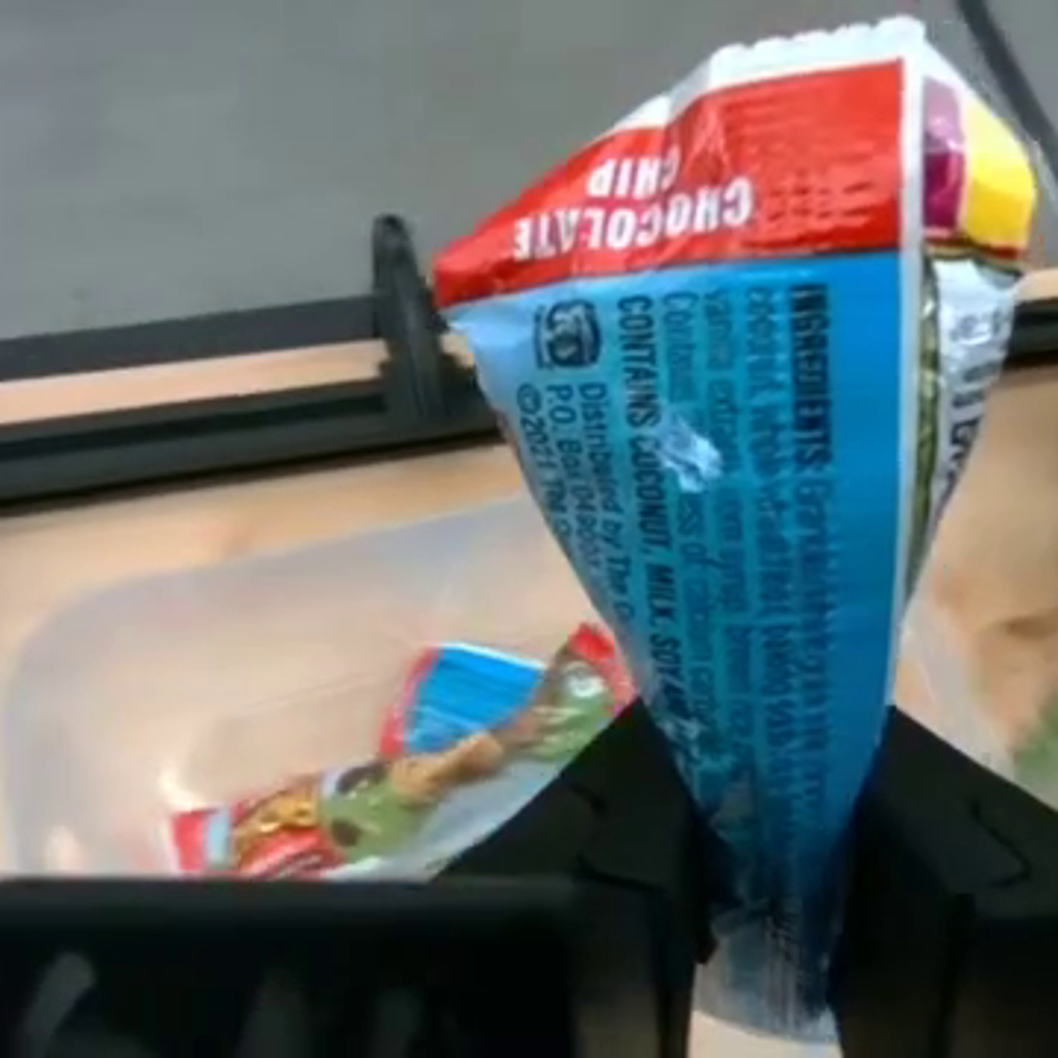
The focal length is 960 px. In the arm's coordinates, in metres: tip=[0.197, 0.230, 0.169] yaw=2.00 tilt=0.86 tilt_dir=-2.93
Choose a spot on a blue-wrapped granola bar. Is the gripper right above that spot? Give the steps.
Blue-wrapped granola bar: at (756, 442)
Going straight down, the gripper lands at: (756, 704)
Offset right in the image: about -0.017 m
Offset up in the image: about -0.001 m
Image right, in the arm's axes = (cos(yaw), sin(yaw)) = (cos(2.00), sin(2.00)) = (-0.416, 0.909)
Image up, in the arm's axes = (-sin(yaw), cos(yaw)) = (-0.909, -0.416)
Move = offset right * image right + offset up * image up = -0.017 * (-0.416, 0.909) + (-0.001) * (-0.909, -0.416) = (0.008, -0.015) m
Goal = tip + move = (0.197, 0.230) + (0.008, -0.015) = (0.205, 0.215) m
Length of the move = sqrt(0.008^2 + (-0.015)^2) = 0.017 m
Lined up (within 0.02 m)? 0.017 < 0.02, so yes
